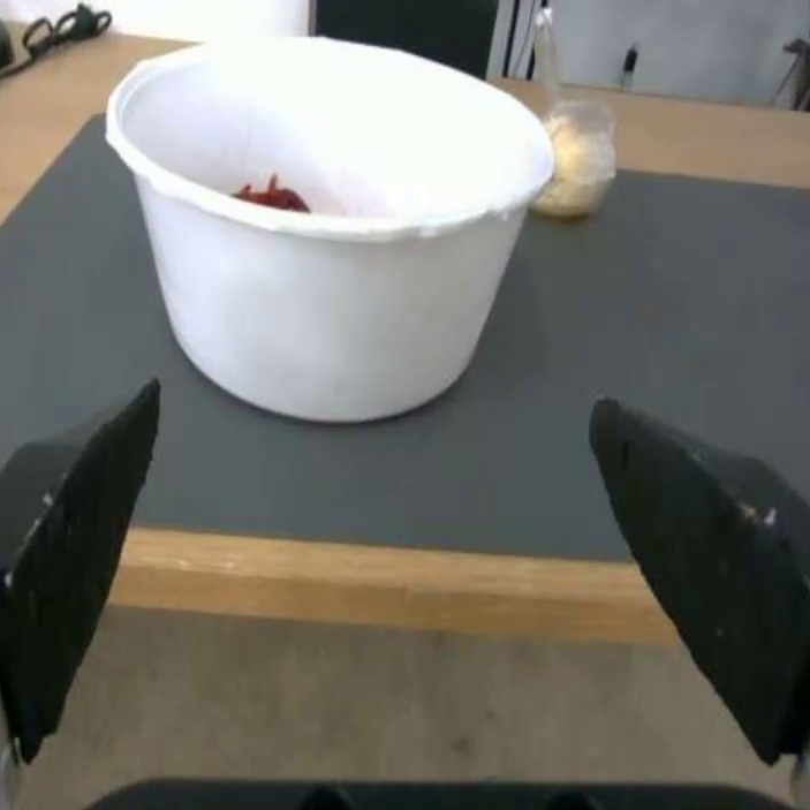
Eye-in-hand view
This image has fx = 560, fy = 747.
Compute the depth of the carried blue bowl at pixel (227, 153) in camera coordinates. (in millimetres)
I can't see the carried blue bowl here.

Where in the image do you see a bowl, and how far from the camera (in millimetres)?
(331, 254), 219 millimetres

